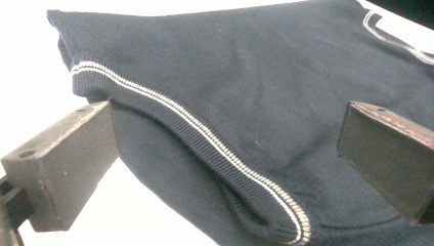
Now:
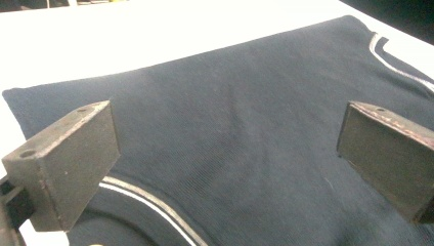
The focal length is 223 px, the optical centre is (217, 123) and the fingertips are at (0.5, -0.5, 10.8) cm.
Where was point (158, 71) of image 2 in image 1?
[171, 20]
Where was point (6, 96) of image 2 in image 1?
[50, 13]
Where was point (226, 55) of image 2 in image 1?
[231, 16]
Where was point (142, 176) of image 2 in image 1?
[157, 85]
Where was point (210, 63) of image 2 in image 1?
[216, 19]
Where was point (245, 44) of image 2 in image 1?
[247, 9]
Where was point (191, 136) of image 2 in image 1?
[198, 67]
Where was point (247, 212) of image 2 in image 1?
[241, 117]
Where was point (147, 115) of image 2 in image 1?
[161, 49]
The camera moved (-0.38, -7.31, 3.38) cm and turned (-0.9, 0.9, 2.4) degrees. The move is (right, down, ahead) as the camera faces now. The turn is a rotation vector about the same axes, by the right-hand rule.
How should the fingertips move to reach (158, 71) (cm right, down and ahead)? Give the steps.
Match in image 1: (171, 20)
Lens distortion: small
Corrected for the turn = (171, 20) rotated by (0.9, -0.9, -2.4) degrees = (163, 17)
Parallax in y = 17 − 71 = -54 px
Pixels from centre = 17 − 123 = -106 px
Depth = (focal length × move down − pixels from centre × move ahead) / parallax = (223 × (-7.31) − (-106) × 3.38) / (-54) = (-1630.13 − (-358.28)) / (-54) = -1271.85 / (-54) = 23.6 cm
Right of the camera = (x − centre x) × depth / focal length = (158 − 217) × 23.6 / 223 = -6.2 cm
Down from the camera = (y − centre y) × depth / focal length = (71 − 123) × 23.6 / 223 = -5.5 cm
Offset = (right, down, depth) − fingertips = (-6.2, -5.5, 23.6) − (0.5, -0.5, 10.8) = (-6.7, -5.0, 12.8) cm
Between the fingers? no
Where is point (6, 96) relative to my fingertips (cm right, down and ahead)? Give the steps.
Match in image 1: (50, 13)
Lens distortion: small
Corrected for the turn = (50, 13) rotated by (0.9, -0.9, -2.4) degrees = (38, 15)
Parallax in y = 15 − 96 = -81 px
Pixels from centre = 15 − 123 = -108 px
Depth = (focal length × move down − pixels from centre × move ahead) / parallax = (223 × (-7.31) − (-108) × 3.38) / (-81) = (-1630.13 − (-365.04)) / (-81) = -1265.09 / (-81) = 15.6 cm
Right of the camera = (x − centre x) × depth / focal length = (6 − 217) × 15.6 / 223 = -14.8 cm
Down from the camera = (y − centre y) × depth / focal length = (96 − 123) × 15.6 / 223 = -1.9 cm
Offset = (right, down, depth) − fingertips = (-14.8, -1.9, 15.6) − (0.5, -0.5, 10.8) = (-15.3, -1.4, 4.8) cm
Between the fingers? no
